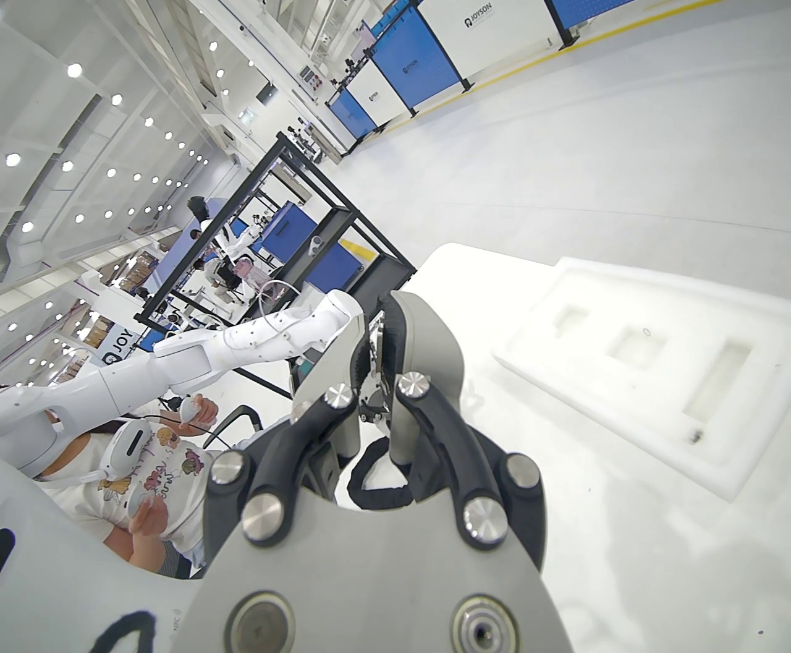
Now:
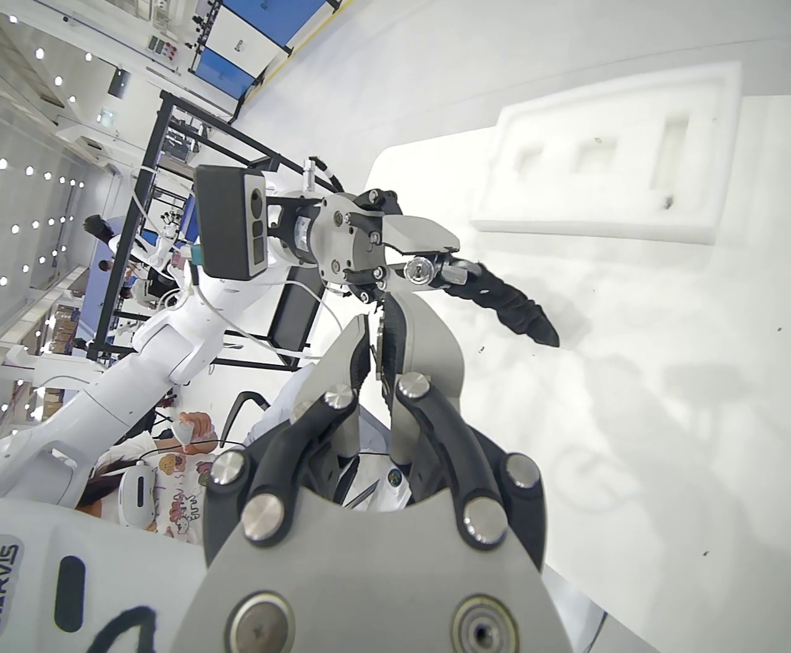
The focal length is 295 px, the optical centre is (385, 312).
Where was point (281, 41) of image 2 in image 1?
[409, 103]
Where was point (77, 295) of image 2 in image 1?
[163, 249]
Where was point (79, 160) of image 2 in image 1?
[211, 142]
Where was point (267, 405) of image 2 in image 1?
[259, 427]
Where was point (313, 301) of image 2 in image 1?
hidden
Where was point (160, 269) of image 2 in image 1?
[233, 259]
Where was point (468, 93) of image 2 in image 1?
[556, 203]
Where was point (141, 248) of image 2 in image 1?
[224, 237]
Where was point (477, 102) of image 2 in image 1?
[563, 214]
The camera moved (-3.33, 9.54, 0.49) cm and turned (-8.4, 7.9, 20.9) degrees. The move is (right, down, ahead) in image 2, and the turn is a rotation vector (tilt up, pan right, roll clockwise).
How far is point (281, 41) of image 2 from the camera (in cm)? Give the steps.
In image 1: (409, 103)
Lens distortion: too large to triangulate
Depth ≈ 391.8 cm
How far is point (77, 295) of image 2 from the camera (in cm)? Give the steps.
In image 1: (163, 249)
Lens distortion: too large to triangulate
Depth ≈ 474.5 cm
